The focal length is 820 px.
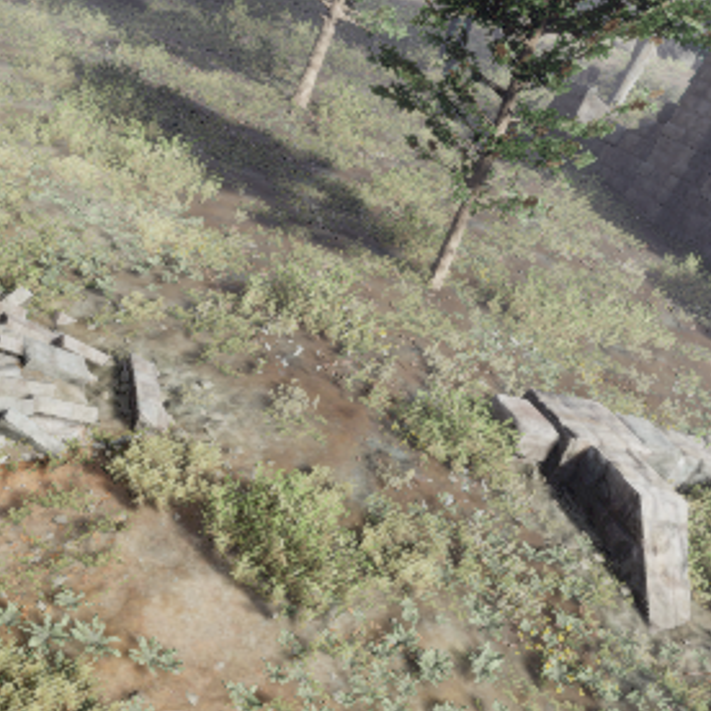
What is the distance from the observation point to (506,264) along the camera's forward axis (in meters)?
16.9

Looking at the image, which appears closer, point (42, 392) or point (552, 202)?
point (42, 392)

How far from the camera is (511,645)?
777 cm

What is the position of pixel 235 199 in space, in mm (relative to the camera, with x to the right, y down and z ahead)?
(-2217, -2617, 15430)

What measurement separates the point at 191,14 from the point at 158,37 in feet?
16.0

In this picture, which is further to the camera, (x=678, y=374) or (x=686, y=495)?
(x=678, y=374)

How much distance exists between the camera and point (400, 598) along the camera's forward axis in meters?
7.61

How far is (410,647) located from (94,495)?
3.27 m

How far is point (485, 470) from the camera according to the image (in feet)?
32.1

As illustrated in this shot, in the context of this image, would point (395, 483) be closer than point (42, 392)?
No

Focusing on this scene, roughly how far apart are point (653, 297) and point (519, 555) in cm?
1055

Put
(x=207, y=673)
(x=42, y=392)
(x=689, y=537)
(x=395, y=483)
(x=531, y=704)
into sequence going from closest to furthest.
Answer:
(x=207, y=673)
(x=531, y=704)
(x=42, y=392)
(x=395, y=483)
(x=689, y=537)

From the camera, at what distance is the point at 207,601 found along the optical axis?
674 cm

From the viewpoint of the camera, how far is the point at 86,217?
12298mm

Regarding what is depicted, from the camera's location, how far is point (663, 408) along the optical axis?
1376 centimetres

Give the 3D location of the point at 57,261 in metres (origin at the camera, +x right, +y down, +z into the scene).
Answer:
(-4.00, -1.18, 11.10)

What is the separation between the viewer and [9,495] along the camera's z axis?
7.07 metres

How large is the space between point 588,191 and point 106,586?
18.0 m

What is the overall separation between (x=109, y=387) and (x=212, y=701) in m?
4.18

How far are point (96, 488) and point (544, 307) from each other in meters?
8.98

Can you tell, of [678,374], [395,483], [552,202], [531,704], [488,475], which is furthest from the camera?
[552,202]

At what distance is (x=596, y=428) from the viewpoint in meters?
11.1

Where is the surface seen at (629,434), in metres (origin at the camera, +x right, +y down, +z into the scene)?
(3.56, 1.15, 11.41)
